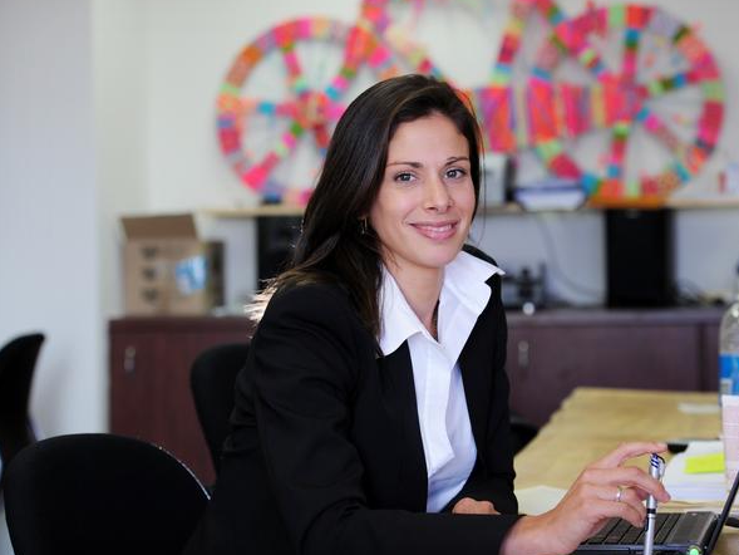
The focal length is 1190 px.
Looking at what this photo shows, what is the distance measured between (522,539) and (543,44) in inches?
146

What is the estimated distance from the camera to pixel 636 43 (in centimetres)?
479

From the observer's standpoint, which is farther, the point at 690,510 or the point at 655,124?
the point at 655,124

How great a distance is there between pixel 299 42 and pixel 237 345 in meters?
2.53

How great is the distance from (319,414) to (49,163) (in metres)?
3.41

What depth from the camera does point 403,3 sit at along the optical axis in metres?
4.95

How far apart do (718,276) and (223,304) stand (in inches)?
80.6

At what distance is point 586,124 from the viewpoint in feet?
15.8

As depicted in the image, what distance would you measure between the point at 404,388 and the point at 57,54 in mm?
3344

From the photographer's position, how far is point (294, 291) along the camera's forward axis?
1.65m

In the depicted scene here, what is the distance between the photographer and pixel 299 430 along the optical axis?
1543 millimetres

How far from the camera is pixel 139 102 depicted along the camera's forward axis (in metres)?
5.08

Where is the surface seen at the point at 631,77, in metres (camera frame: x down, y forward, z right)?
(-0.81, 4.79, 1.05)

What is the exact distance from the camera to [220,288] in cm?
500

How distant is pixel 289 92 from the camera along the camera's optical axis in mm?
5052

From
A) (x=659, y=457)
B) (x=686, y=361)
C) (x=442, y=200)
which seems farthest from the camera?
(x=686, y=361)

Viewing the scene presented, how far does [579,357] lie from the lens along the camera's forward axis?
4.43m

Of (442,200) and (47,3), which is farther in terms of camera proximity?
(47,3)

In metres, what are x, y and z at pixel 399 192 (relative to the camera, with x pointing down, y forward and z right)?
(-0.13, 1.81, 0.05)

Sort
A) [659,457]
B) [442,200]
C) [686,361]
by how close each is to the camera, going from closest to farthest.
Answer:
[659,457], [442,200], [686,361]

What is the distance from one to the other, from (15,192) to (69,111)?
0.40m

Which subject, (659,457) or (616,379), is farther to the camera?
(616,379)

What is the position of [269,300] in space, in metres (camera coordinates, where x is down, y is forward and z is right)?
(0.03, 1.72, -0.14)
